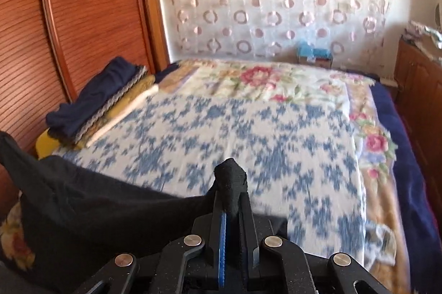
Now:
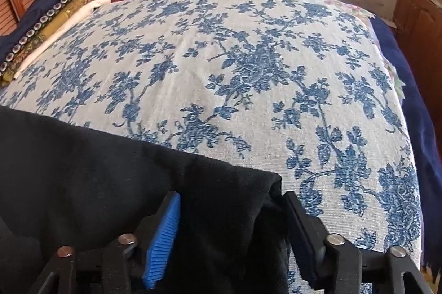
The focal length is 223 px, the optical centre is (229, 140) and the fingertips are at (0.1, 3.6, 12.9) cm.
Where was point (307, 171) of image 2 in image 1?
[298, 221]
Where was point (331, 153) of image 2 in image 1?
[311, 211]
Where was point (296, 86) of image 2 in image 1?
[295, 176]
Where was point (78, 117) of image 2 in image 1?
[167, 190]
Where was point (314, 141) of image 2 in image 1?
[303, 206]
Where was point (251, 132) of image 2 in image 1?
[271, 203]
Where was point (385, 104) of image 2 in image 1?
[349, 181]
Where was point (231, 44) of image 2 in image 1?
[258, 148]
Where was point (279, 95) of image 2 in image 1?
[285, 182]
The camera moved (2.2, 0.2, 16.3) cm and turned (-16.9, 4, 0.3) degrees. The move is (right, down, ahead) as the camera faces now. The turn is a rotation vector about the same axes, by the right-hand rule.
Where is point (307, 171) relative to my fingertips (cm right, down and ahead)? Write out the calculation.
In image 1: (298, 221)
Lens distortion: too large to triangulate
Depth ≈ 13.7 cm
Right of the camera ≈ 5.0 cm
Down from the camera ≈ 2.0 cm
From the fingertips = (right, down, depth) − fingertips = (5.0, 2.0, 13.7) − (0.1, 3.6, 12.9) = (4.9, -1.6, 0.8) cm
Would closing now pinch that exact spot? maybe
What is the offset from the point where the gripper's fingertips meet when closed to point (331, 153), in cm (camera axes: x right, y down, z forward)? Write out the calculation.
In image 1: (311, 211)
Lens distortion: too large to triangulate
Depth ≈ 14.4 cm
Right of the camera ≈ 7.1 cm
Down from the camera ≈ 0.9 cm
From the fingertips = (right, down, depth) − fingertips = (7.1, 0.9, 14.4) − (0.1, 3.6, 12.9) = (7.0, -2.7, 1.5) cm
Would closing now pinch that exact spot? no
